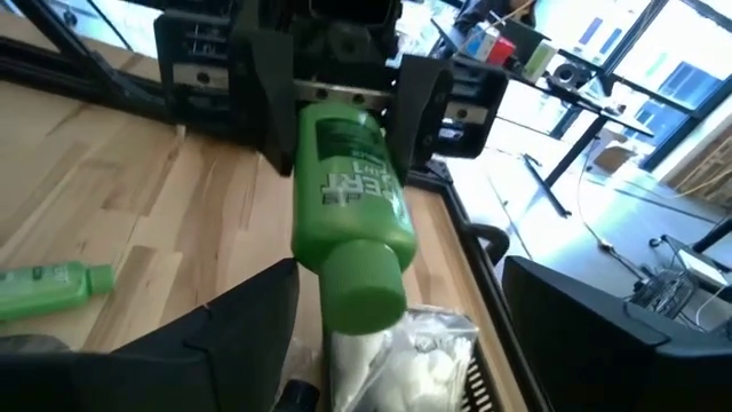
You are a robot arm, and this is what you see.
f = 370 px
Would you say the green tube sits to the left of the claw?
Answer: Yes
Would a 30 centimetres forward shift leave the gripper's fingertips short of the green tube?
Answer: No
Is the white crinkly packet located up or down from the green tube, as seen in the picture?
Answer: Down
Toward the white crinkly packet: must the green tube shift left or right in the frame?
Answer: Right
